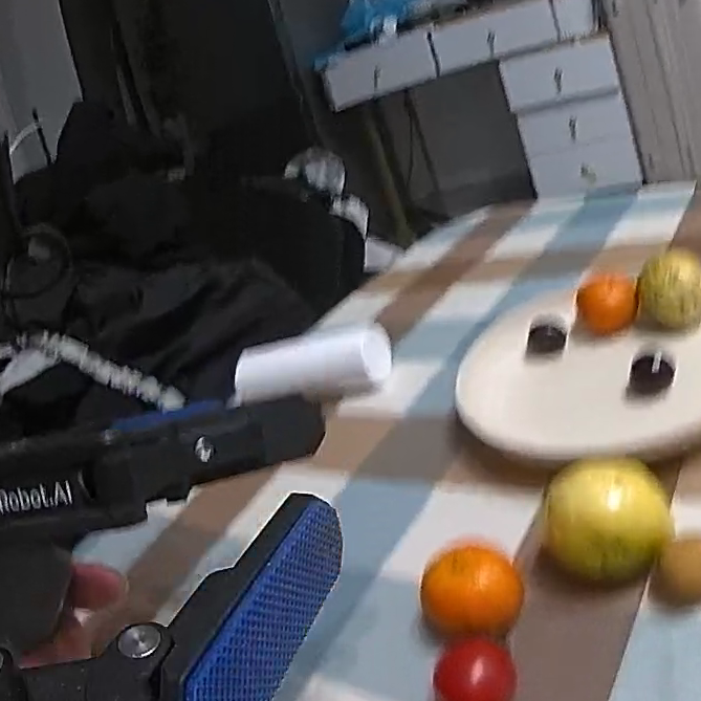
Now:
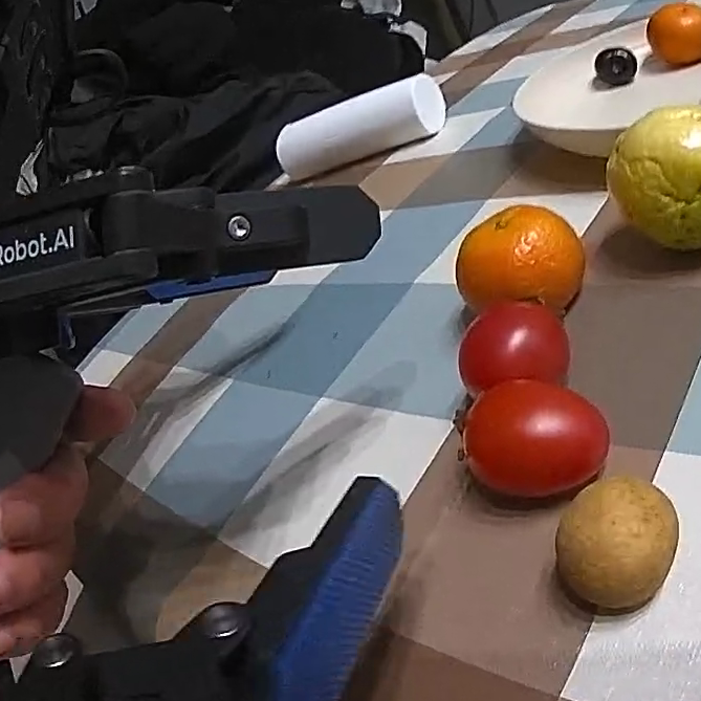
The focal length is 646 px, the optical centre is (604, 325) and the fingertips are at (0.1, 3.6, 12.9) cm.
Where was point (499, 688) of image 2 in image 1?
out of view
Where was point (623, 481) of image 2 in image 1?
out of view
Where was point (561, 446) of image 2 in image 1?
out of view
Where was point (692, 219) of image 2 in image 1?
[609, 565]
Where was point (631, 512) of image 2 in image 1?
out of view
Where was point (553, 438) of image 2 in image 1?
out of view
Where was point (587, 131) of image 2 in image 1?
[521, 444]
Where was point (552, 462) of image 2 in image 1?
out of view
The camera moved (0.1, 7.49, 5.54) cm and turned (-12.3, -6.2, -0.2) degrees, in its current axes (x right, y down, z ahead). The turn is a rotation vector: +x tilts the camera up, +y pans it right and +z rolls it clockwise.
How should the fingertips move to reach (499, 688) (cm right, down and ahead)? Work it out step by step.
Match in image 1: out of view, so can't triangulate
Depth: about 12.1 cm
Right of the camera: about -2.2 cm
Down from the camera: about 7.8 cm
From the fingertips = (right, down, depth) - fingertips = (-2.2, 7.8, 12.1) - (0.1, 3.6, 12.9) = (-2.3, 4.2, -0.8) cm
Would the fingertips close on that exact spot? no
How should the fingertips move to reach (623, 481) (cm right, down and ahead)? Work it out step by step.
Match in image 1: out of view, so can't triangulate
Depth: about 13.3 cm
Right of the camera = (x - centre x) * depth / focal length = (623 - 604) * 13.3 / 646 = 0.4 cm
Down from the camera = (y - centre y) * depth / focal length = (481 - 325) * 13.3 / 646 = 3.2 cm
From the fingertips = (right, down, depth) - fingertips = (0.4, 3.2, 13.3) - (0.1, 3.6, 12.9) = (0.3, -0.4, 0.4) cm
Would the fingertips close on that exact spot? yes
